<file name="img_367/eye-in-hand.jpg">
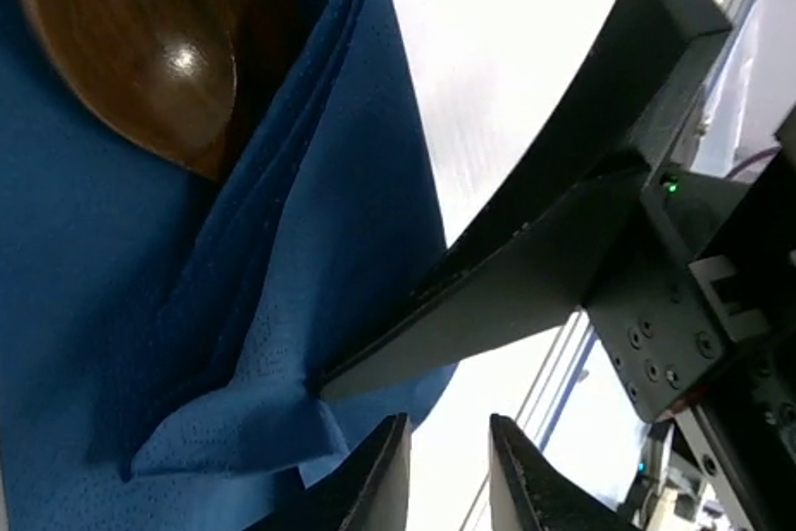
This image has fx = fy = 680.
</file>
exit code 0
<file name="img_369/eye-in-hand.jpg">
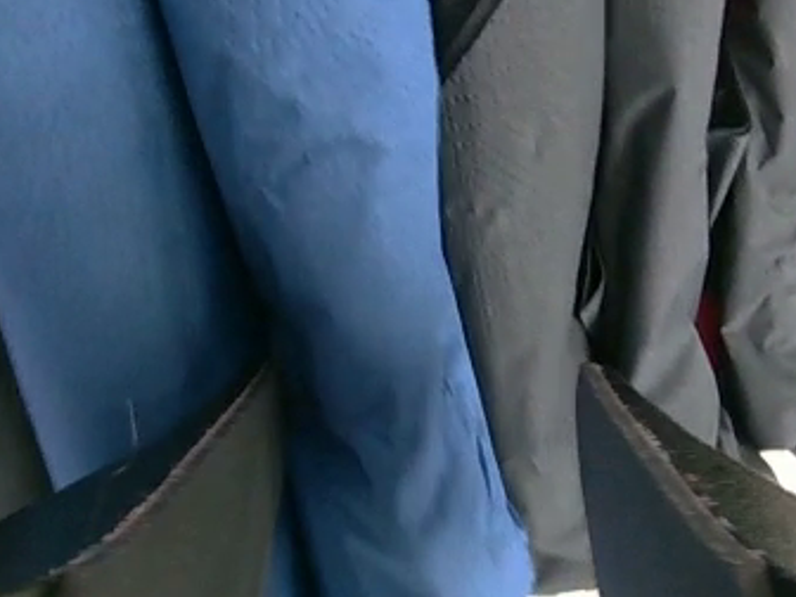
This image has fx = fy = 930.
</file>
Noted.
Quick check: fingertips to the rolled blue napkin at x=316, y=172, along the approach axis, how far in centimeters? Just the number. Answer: 0.9
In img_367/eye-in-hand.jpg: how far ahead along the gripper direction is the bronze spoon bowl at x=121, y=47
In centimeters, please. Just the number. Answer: 2.7
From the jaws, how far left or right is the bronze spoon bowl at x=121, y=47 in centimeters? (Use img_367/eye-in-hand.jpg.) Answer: 4.8 to the left
